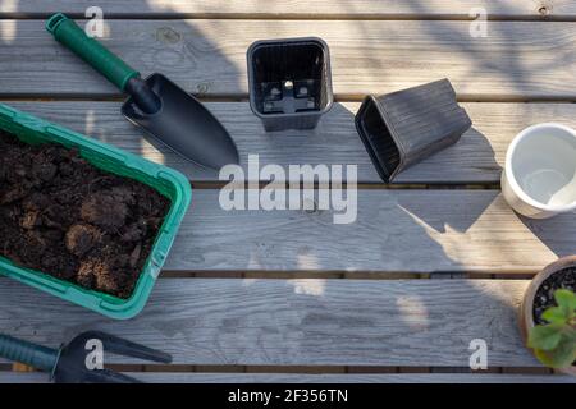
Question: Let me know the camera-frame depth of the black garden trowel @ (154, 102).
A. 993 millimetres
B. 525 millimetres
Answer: A

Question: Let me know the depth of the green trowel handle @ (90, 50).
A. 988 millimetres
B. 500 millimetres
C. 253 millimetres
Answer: A

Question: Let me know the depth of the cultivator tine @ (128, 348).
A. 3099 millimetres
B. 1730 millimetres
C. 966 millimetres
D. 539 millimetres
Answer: C

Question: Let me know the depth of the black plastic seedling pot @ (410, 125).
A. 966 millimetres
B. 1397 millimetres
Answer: A

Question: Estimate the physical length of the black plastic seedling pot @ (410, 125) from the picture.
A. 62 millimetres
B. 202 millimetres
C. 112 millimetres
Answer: C

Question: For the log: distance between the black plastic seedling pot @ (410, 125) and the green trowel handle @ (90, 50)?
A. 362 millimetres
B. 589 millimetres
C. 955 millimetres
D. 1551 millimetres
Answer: A

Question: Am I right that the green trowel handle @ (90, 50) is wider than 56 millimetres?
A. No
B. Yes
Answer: A

